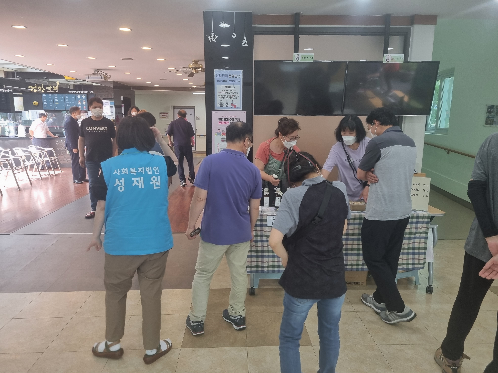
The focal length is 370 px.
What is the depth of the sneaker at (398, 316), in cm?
284.8
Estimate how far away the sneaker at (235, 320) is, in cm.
286.2
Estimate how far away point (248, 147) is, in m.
2.650
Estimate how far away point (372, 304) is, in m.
3.021
